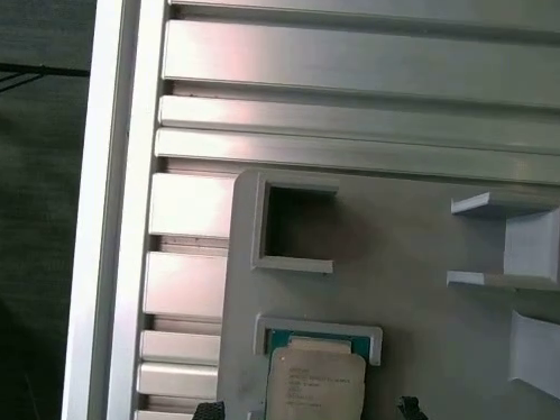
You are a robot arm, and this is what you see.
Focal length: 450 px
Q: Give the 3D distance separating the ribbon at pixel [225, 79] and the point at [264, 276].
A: no ribbon in view
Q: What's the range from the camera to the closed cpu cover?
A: not visible
Q: What's the distance to the cpu from the camera position?
A: around 194 millimeters
Q: Estimate depth: the point at [347, 179].
A: around 221 millimeters
